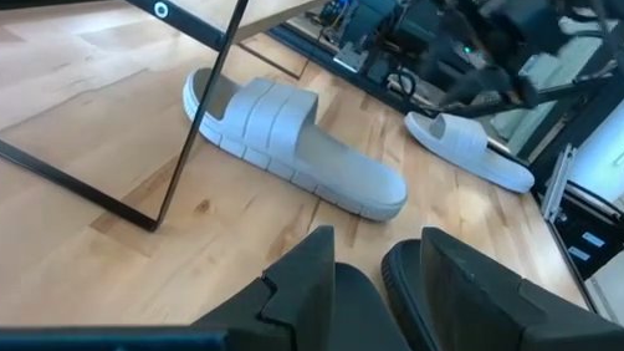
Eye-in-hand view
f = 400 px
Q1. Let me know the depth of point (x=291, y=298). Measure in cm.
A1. 6.7

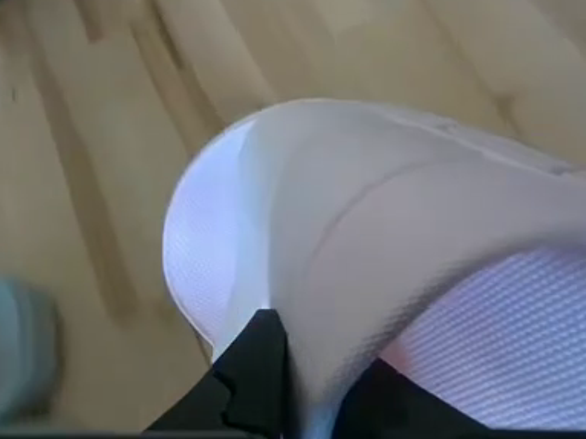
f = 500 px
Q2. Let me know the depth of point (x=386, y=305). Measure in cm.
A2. 7.9

